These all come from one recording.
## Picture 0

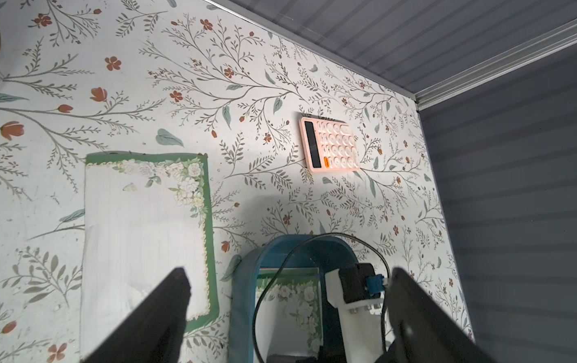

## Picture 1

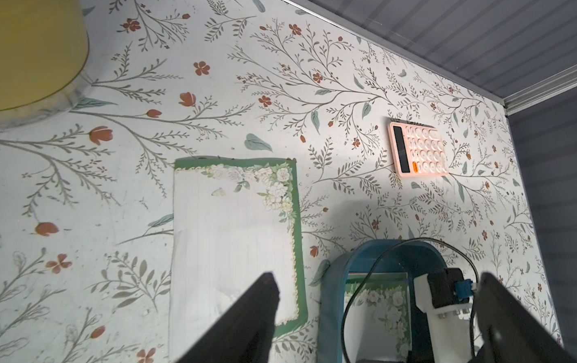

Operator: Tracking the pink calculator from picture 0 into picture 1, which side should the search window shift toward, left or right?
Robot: Right
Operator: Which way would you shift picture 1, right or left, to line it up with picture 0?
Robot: Left
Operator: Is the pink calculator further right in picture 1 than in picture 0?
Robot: Yes
